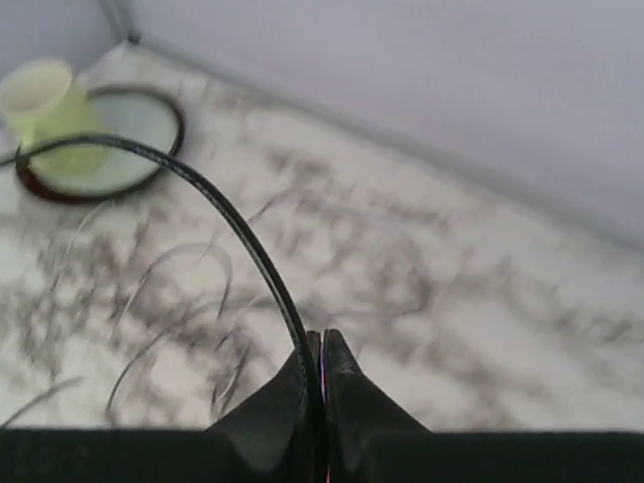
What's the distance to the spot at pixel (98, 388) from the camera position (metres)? 0.486 m
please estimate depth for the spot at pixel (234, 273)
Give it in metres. 0.550 m
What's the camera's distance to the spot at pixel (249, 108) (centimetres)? 70.7 cm
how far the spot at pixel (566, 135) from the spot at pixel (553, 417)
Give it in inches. 10.6 in
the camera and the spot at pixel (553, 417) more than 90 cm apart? no
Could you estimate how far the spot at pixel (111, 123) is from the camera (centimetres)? 67.8 cm
